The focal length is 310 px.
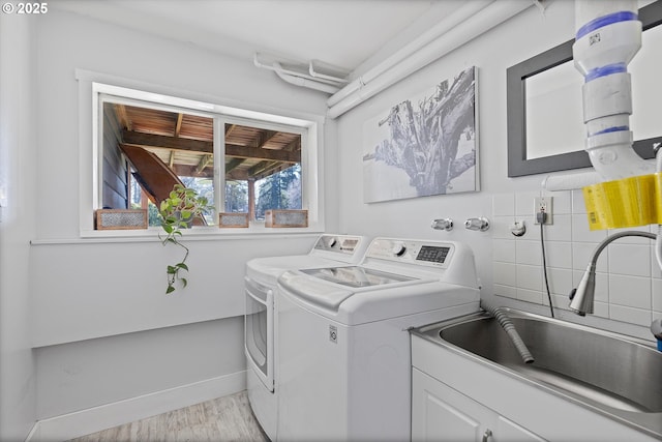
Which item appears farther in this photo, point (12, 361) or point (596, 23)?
point (12, 361)

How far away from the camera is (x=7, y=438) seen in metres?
1.33

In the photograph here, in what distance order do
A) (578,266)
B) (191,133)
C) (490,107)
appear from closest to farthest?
(578,266) → (490,107) → (191,133)

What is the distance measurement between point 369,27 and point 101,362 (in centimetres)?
274

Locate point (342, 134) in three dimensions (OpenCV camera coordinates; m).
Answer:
(0.11, -0.77, 2.72)

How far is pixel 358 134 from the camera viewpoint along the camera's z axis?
2.52 meters

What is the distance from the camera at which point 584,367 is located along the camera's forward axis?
1.10 meters

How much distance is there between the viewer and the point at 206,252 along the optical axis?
2.14 metres

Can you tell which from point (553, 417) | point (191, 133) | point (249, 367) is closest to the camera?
point (553, 417)

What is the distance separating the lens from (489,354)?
1268 millimetres

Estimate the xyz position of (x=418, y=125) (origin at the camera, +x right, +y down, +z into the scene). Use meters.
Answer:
(0.55, -0.60, 1.93)

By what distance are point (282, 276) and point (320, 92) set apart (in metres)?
1.85

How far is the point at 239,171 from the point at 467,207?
5.80 feet

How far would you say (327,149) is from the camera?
275 centimetres

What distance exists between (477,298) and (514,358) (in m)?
0.26

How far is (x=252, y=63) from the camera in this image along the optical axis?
2387 mm

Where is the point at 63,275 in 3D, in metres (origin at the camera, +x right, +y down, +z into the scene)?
(-1.51, 0.31, 1.73)

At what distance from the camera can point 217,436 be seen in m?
1.81

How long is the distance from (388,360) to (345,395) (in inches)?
7.7

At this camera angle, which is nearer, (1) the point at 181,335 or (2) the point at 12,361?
(2) the point at 12,361

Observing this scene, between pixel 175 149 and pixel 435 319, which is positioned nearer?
pixel 435 319

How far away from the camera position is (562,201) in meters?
1.24

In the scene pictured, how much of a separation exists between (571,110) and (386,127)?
1126mm
